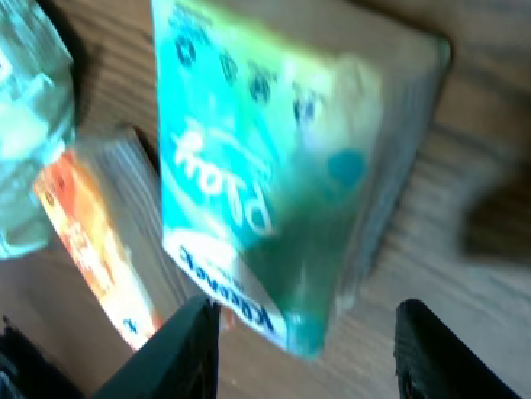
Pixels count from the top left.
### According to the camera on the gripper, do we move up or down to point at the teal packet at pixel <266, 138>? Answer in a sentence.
The gripper should go up.

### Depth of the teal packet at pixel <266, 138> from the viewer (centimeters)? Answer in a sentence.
The camera is 7.3 centimeters from the teal packet at pixel <266, 138>.

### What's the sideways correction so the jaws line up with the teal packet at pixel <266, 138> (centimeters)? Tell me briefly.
Best guess: 0.8 centimeters to the left.

